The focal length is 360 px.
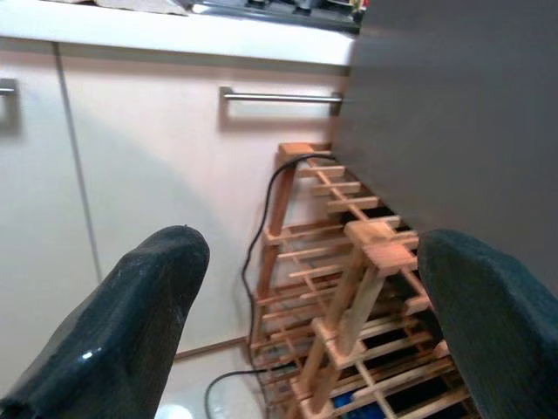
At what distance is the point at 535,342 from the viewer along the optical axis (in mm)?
60

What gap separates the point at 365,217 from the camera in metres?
0.449

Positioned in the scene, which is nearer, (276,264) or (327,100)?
(327,100)

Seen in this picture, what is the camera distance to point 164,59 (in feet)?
1.437

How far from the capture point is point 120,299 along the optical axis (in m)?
0.062

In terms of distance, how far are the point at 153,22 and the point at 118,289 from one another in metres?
0.437

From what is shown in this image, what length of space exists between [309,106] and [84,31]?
0.316 meters

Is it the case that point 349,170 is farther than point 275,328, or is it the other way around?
point 275,328

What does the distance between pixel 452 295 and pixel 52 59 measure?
47.5cm

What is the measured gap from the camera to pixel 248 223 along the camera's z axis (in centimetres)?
65.6

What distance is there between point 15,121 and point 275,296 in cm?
53.7

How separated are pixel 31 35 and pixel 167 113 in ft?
0.540

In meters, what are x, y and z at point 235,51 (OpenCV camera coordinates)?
(-0.067, -0.212, 0.460)

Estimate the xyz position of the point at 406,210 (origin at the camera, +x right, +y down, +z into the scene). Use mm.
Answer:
(152, -2, 443)

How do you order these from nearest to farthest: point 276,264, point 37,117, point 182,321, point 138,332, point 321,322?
point 138,332
point 182,321
point 37,117
point 321,322
point 276,264

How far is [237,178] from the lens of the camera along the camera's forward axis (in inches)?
23.14

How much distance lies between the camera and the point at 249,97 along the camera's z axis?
485 millimetres

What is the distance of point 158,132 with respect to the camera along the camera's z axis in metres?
0.488

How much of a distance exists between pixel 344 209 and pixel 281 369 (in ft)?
1.530

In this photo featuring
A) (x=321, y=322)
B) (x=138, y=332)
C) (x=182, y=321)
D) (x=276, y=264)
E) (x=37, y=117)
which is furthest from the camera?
(x=276, y=264)

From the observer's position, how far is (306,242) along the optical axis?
697 millimetres

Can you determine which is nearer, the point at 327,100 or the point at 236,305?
the point at 327,100

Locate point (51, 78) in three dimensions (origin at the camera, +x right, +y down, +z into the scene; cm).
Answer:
(-27.4, -15.6, 40.1)
